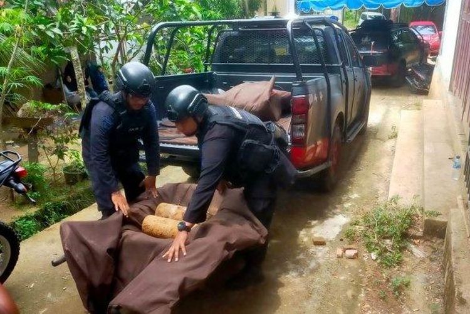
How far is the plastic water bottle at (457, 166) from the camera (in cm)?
389.6
